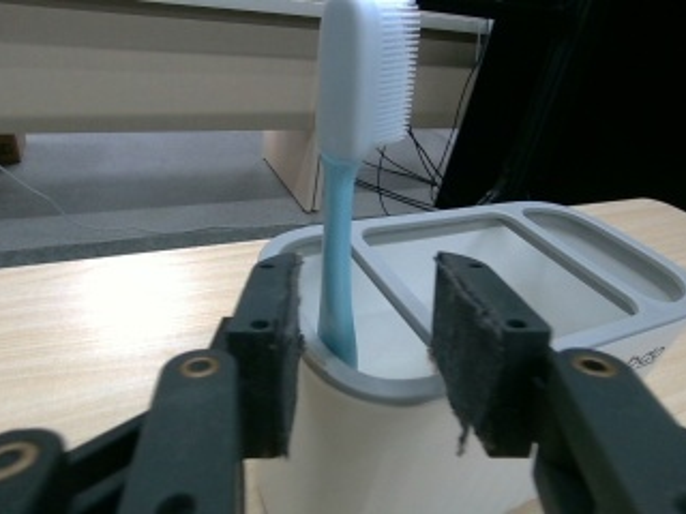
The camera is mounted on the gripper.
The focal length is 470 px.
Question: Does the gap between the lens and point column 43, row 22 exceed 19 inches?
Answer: Yes

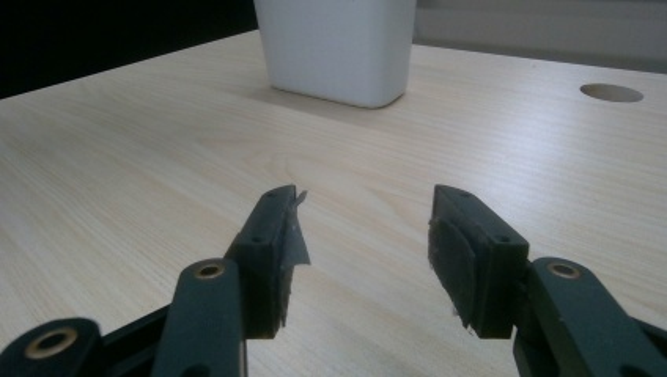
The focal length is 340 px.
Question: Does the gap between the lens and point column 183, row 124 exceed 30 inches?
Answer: No

